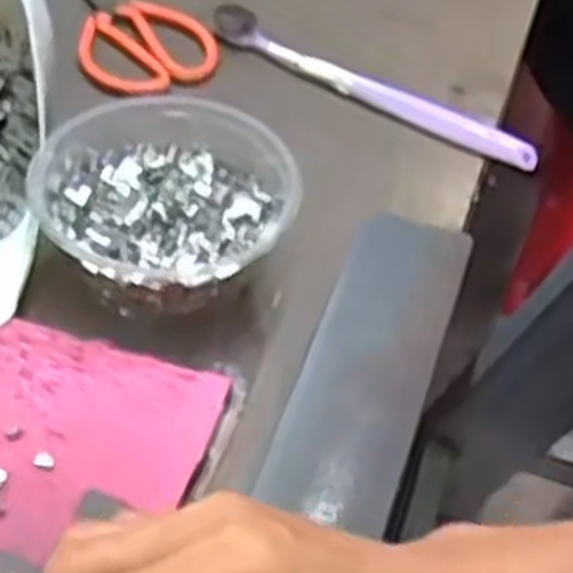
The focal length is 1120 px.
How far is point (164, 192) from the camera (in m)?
0.447
